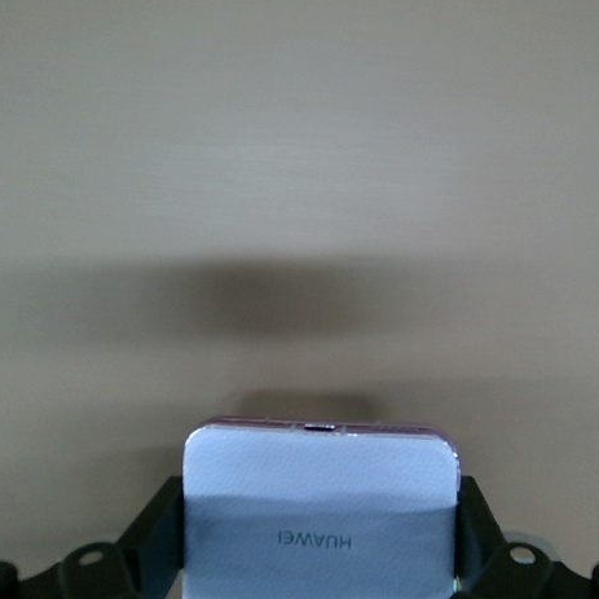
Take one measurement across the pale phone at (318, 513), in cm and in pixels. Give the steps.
Actual size ≈ 7.1 cm
Opposite edges: (185, 512), (454, 515)
Size in pixels = √((454 - 185)² + (515 - 512)²) = 269 px
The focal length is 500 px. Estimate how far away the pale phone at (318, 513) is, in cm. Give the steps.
Depth = focal length × actual size / size in pixels = 500 × 7.1 / 269 = 13.2 cm
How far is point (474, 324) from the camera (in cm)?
19.4
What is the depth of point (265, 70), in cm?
17.1
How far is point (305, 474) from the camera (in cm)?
12.9
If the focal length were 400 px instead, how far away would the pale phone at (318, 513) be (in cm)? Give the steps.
Depth = focal length × actual size / size in pixels = 400 × 7.1 / 269 = 10.6 cm
